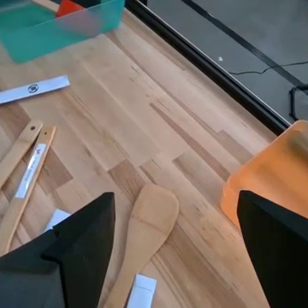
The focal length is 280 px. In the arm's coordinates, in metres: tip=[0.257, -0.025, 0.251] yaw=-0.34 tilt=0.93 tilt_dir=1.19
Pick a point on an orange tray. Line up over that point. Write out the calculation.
Orange tray: pixel (304, 192)
Going straight down, the gripper lands at: (152, 287)
Error right in the picture ≈ 0.233 m
Error up in the picture ≈ 0.135 m
Picture right, in the arm's axes = (cos(yaw), sin(yaw)) = (cos(-0.34), sin(-0.34)) = (0.943, -0.333)
Picture up, in the arm's axes = (-sin(yaw), cos(yaw)) = (0.333, 0.943)
Move = error right × picture right + error up × picture up = 0.233 × (0.943, -0.333) + 0.135 × (0.333, 0.943) = (0.265, 0.050) m
New position = tip + move = (0.257, -0.025) + (0.265, 0.050) = (0.522, 0.025) m
Length of the move = √(0.265² + 0.050²) = 0.270 m
Lined up before moving (within 0.02 m)? 0.270 ≥ 0.02, so no
